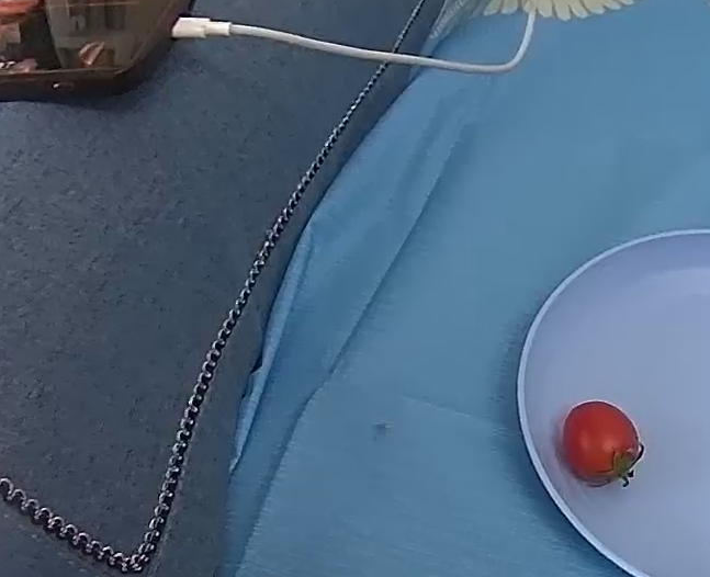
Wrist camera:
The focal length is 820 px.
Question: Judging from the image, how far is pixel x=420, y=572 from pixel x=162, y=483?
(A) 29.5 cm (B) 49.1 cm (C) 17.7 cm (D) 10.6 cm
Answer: (D) 10.6 cm

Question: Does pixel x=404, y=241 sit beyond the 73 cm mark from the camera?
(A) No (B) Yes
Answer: (A) No

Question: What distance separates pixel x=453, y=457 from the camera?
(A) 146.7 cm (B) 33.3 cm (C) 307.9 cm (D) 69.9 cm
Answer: (B) 33.3 cm

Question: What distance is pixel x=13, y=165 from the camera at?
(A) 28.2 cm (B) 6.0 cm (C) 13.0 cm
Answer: (A) 28.2 cm

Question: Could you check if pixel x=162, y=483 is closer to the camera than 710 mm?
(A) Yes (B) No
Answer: (A) Yes

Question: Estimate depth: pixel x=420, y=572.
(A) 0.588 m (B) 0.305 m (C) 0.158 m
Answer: (B) 0.305 m

